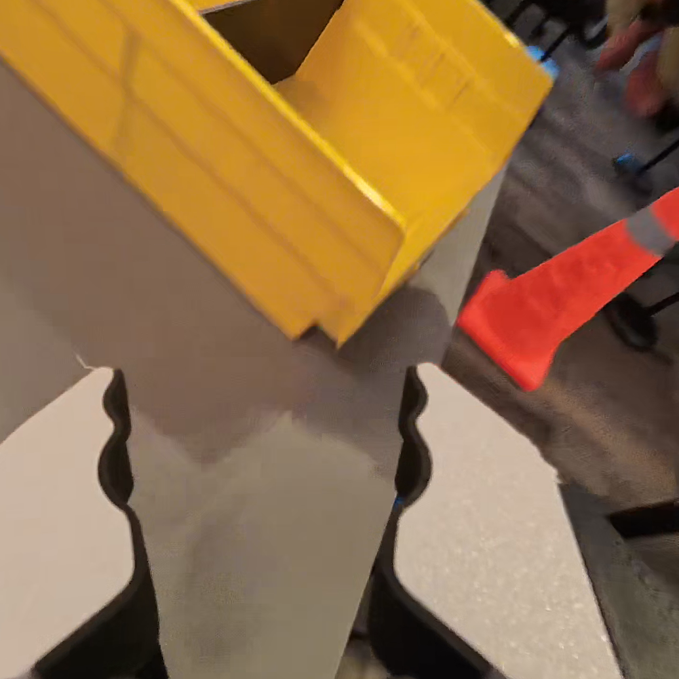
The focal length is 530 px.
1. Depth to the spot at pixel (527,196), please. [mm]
Around 2192 mm.
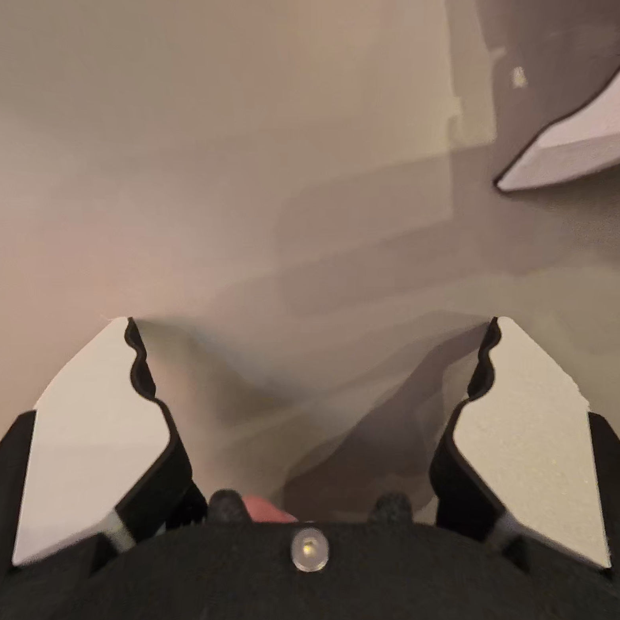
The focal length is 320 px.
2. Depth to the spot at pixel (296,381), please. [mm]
Around 133 mm.
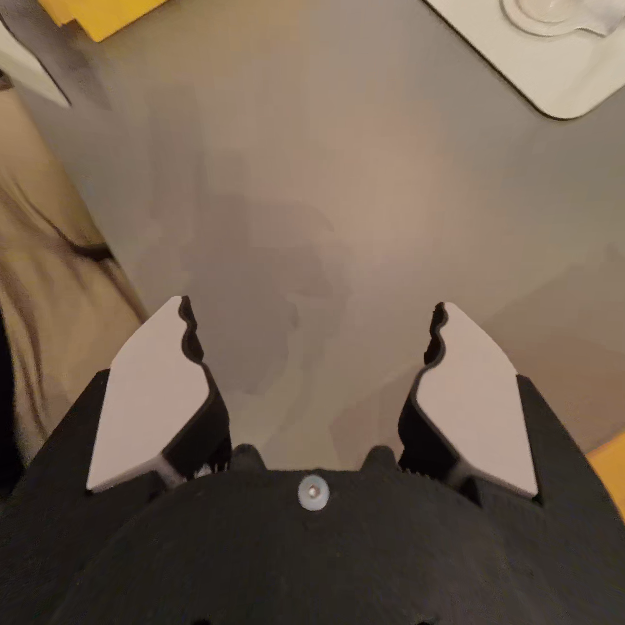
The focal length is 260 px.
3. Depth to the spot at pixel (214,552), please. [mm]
Around 42 mm.
